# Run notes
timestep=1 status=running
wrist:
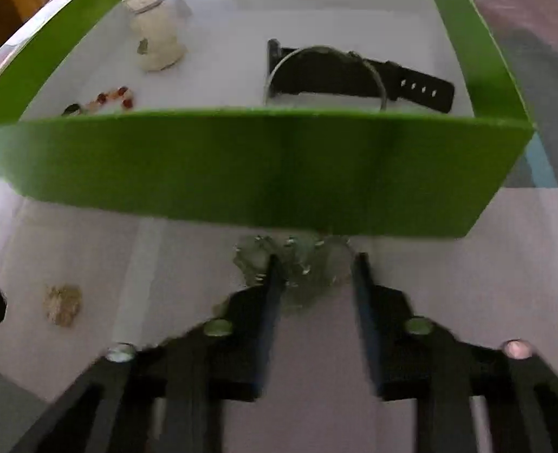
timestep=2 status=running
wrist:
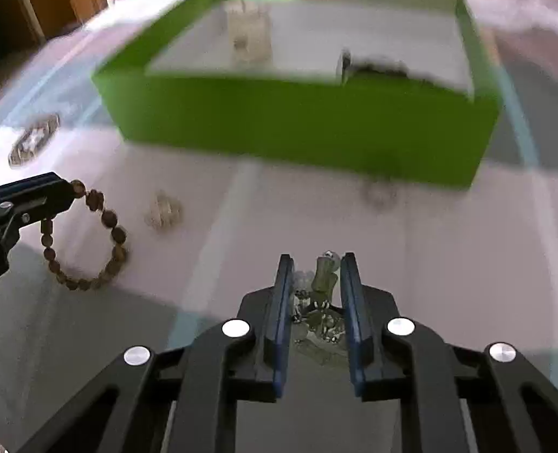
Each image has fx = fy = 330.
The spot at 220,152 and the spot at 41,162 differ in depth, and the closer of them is the spot at 220,152.
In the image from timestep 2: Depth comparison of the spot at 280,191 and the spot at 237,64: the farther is the spot at 237,64.
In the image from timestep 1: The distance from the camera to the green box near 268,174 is 108 mm.
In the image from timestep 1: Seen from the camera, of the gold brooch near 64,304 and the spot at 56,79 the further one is the spot at 56,79.
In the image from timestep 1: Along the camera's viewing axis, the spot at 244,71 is 203 mm out.
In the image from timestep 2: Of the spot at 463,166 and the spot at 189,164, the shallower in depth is the spot at 463,166.
